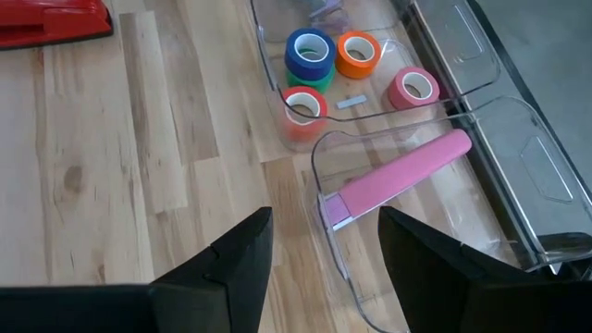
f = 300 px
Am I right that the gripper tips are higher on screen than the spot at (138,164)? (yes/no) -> No.
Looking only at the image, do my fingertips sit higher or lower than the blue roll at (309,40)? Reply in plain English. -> In the image, the fingertips appear lower than the blue roll at (309,40).
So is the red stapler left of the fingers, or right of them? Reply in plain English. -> Relative to the end effector, the red stapler falls on the left.
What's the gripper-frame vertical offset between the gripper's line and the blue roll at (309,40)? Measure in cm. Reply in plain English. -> The up/down move of the end effector in its own frame that lines it up with the blue roll at (309,40) is 7.2 centimeters up.
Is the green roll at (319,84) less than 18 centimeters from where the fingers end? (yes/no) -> no
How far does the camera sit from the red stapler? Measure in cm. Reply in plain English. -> The scene depth at the red stapler is 34.0 centimeters.
